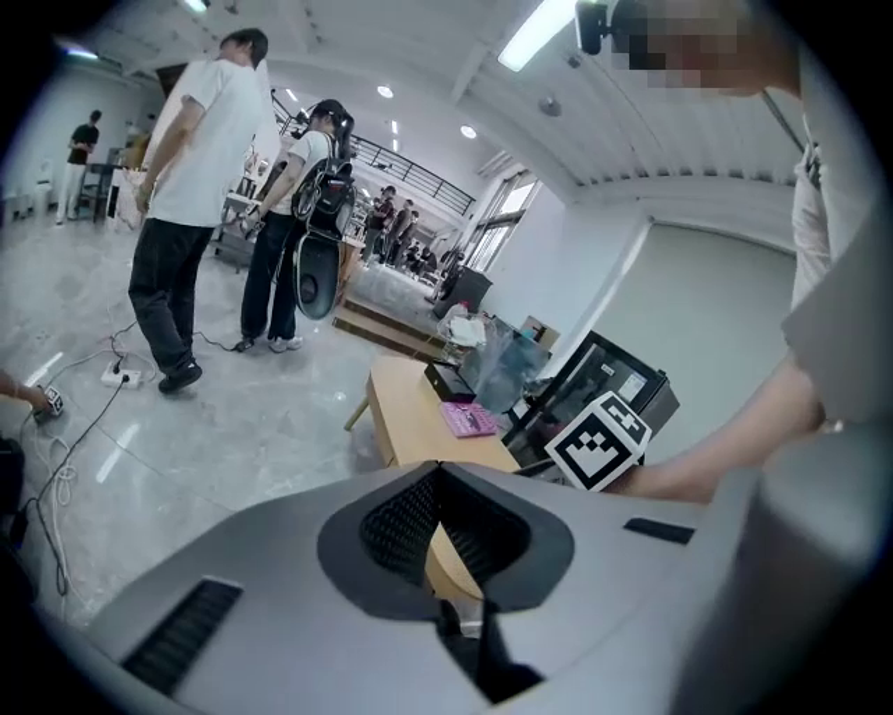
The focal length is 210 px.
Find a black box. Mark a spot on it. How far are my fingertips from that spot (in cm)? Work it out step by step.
Where the fingertips would meet: at (458, 453), depth ~ 11.0 cm
Black box: at (451, 388), depth ~ 89.4 cm
Ahead = object depth - fingertip depth = 89.4 - 11.0 = 78.4 cm
Right of the fingertips ~ 2.5 cm
Down from the fingertips ~ 8.8 cm
Straight-line distance = sqrt(ahead**2 + right**2 + down**2) = sqrt(78.4**2 + 2.5**2 + 8.8**2) = 78.9 cm
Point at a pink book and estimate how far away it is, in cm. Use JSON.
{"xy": [469, 421], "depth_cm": 83.1}
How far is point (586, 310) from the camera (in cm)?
175.5
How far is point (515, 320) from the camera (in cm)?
269.2
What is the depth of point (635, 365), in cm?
65.2
